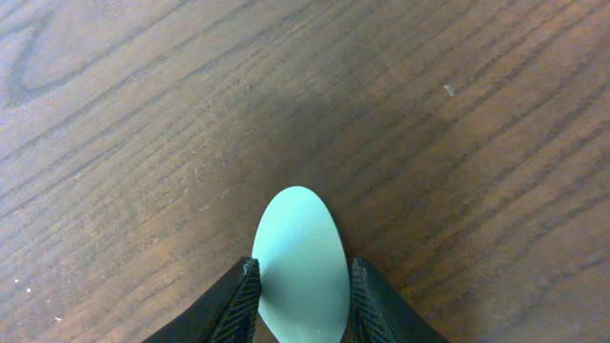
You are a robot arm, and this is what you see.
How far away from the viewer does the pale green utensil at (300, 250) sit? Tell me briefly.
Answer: 9.5 cm, roughly.
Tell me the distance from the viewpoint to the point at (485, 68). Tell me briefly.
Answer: Roughly 9.4 cm from the viewpoint.
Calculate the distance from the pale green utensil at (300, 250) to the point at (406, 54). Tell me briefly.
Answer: roughly 7.2 cm
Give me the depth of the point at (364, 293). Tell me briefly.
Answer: Looks like 8.2 cm.
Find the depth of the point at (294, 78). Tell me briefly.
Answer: The camera is 11.3 cm from the point at (294, 78).
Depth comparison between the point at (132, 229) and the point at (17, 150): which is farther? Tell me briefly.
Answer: The point at (17, 150) is more distant.
